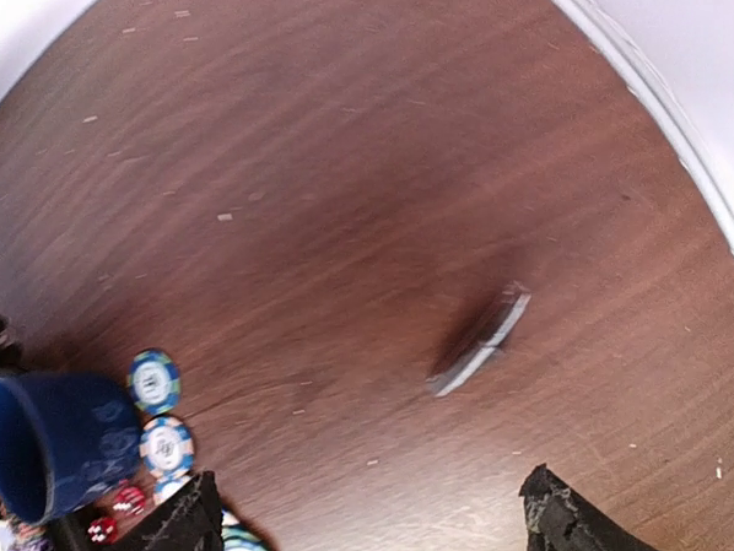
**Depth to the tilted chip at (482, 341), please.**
7.9 inches

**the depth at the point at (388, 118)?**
8.8 inches

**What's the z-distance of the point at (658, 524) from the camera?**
6.6 inches

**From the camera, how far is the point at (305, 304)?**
8.7 inches

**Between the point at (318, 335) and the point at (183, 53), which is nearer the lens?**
the point at (318, 335)

